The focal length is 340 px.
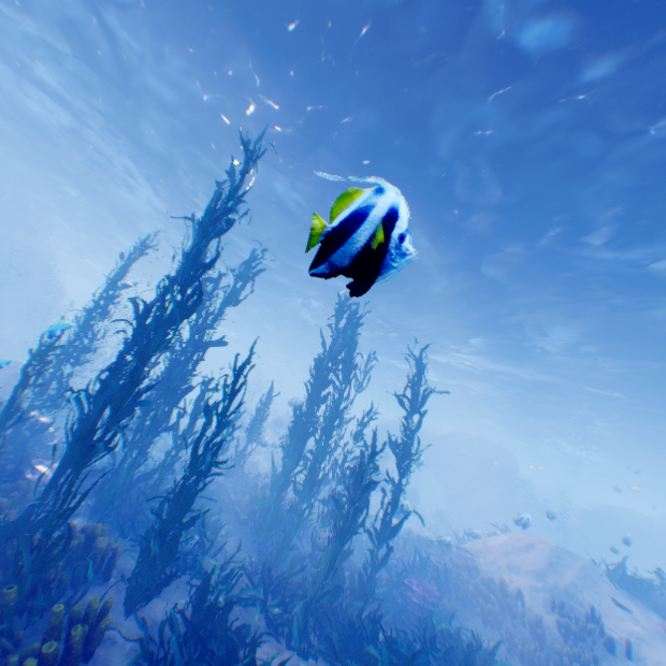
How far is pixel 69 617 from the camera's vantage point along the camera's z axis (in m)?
4.67

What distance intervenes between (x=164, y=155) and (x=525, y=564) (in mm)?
22201

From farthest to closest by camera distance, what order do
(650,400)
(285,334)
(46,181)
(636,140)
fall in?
(285,334) → (46,181) → (650,400) → (636,140)

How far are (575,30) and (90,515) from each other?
570 inches

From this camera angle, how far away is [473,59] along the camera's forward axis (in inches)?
305

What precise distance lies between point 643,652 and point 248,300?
1168 inches

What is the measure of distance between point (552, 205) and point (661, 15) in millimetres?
4791

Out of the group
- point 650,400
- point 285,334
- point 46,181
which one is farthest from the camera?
point 285,334

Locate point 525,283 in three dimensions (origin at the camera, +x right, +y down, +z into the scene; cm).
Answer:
(803, -209, 1437)

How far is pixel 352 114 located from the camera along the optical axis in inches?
398

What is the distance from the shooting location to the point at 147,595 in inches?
231

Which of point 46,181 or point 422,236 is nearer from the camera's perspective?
point 422,236

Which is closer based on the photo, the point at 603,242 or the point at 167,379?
the point at 167,379

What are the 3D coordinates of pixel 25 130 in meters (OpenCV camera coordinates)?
(-16.27, -10.71, 18.03)

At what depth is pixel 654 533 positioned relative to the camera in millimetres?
29380

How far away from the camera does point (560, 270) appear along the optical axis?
1293 cm

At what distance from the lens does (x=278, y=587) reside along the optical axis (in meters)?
7.29

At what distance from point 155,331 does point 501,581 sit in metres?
13.0

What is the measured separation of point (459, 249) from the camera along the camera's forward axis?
13983 mm

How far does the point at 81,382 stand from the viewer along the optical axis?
20288 millimetres

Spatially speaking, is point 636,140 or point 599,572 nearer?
point 636,140

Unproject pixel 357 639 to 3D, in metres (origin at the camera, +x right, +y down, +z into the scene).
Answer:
(0.46, 5.88, 6.61)

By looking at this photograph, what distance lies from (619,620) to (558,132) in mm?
14414
